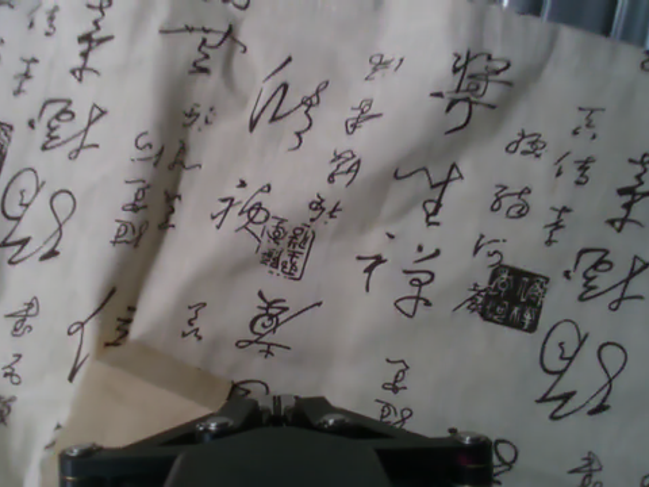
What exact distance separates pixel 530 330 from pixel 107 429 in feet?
0.713

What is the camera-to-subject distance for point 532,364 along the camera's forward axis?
1.044ft

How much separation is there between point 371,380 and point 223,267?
95 millimetres

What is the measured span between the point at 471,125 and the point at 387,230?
0.069 m

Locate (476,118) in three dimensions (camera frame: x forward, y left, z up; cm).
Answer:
(31.9, -7.8, 6.4)

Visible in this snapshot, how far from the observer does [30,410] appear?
0.303m

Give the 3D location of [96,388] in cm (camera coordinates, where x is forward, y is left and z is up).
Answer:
(29.9, 11.3, -7.2)

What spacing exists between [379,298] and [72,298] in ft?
0.517

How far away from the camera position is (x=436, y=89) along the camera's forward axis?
0.315 m

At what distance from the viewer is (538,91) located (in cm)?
32.5

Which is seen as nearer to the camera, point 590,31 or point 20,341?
point 20,341

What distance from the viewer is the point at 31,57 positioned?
31.3 cm

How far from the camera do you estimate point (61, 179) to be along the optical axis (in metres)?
0.311

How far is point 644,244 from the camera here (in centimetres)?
32.5

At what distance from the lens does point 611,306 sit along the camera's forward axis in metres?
0.323

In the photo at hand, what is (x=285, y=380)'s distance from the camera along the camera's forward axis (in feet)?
1.017

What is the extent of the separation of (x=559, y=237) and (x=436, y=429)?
0.382 feet

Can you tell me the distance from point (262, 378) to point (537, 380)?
139mm

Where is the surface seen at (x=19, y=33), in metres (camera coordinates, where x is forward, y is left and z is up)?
(0.314, 0.161, 0.111)
